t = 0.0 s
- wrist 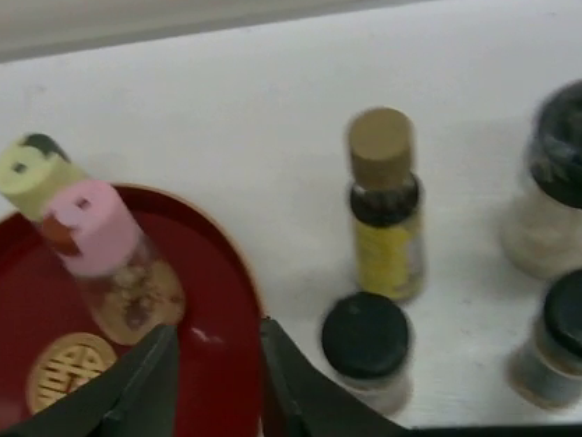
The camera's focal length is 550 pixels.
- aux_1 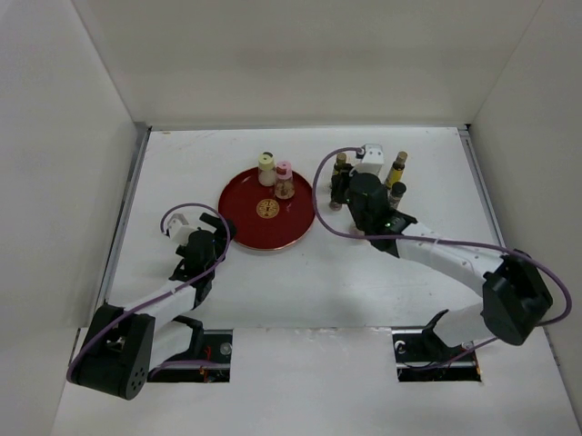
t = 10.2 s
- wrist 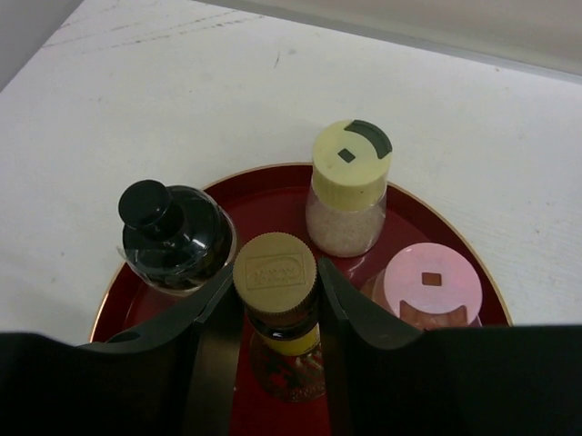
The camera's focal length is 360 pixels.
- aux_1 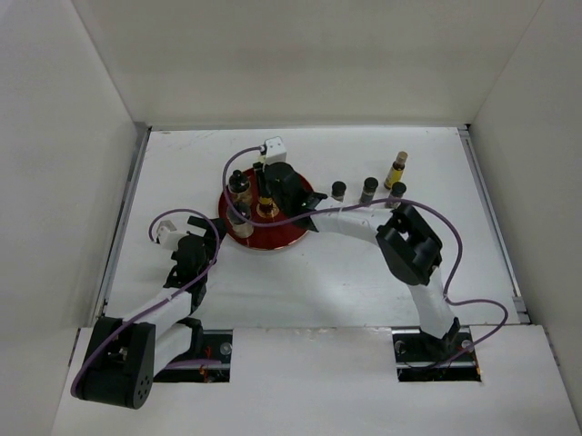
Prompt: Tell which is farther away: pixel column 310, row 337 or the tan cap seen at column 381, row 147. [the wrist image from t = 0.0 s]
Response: pixel column 310, row 337

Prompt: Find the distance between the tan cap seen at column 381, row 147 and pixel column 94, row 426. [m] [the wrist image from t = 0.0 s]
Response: 0.185

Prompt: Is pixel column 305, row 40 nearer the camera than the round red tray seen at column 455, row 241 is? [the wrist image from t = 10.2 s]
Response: no

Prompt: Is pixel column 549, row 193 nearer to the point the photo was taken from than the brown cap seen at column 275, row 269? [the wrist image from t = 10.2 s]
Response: no

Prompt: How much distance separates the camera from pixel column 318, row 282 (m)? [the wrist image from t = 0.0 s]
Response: 0.376

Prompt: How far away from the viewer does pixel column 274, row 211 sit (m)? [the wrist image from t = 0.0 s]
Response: 0.412

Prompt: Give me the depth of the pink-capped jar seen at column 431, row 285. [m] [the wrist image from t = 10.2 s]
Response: 0.173

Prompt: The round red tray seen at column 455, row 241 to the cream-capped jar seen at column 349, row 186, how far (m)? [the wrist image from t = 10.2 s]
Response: 0.122

